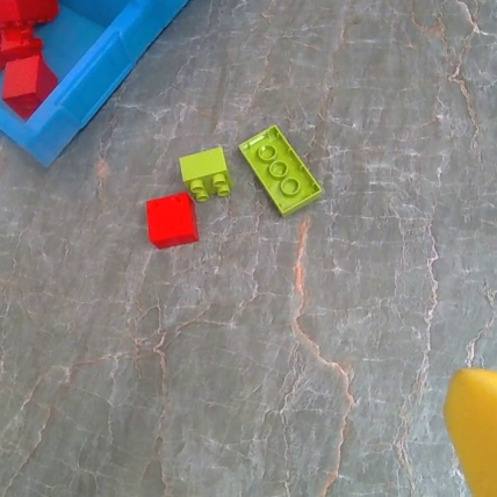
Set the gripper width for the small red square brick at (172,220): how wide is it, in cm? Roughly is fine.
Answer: The small red square brick at (172,220): about 4 cm.
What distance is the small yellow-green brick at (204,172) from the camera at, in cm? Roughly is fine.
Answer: About 31 cm.
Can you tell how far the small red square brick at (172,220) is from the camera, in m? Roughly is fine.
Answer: 0.32 m from the camera.
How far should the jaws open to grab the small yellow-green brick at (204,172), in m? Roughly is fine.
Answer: 0.03 m
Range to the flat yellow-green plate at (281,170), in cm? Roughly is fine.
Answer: 33 cm, roughly.
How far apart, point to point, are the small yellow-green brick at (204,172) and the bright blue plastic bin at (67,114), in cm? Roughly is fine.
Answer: Around 12 cm.
